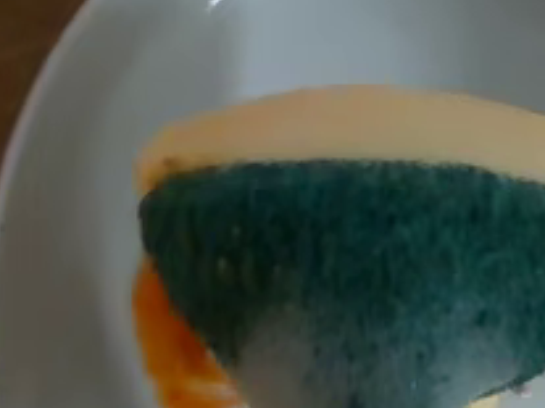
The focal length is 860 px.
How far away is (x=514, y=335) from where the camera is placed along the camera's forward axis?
7.6 centimetres

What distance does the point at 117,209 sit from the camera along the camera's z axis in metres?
0.18

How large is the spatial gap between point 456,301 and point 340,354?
11mm

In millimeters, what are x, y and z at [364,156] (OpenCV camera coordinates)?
(8, -4, 73)

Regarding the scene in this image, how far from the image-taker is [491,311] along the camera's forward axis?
7.4 centimetres

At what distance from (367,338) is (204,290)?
0.60 inches

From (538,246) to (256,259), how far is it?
0.081 ft

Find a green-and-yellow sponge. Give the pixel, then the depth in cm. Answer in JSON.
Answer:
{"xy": [385, 269], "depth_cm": 7.1}

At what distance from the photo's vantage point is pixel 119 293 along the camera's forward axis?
176mm

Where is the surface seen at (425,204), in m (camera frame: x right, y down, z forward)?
(0.013, 0.000, 0.071)

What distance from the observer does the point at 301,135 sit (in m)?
0.08

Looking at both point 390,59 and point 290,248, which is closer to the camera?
point 290,248

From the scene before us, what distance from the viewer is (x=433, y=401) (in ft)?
0.25

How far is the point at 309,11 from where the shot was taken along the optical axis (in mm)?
175

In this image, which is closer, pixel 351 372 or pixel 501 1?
pixel 351 372

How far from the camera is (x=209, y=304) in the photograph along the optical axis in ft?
0.26
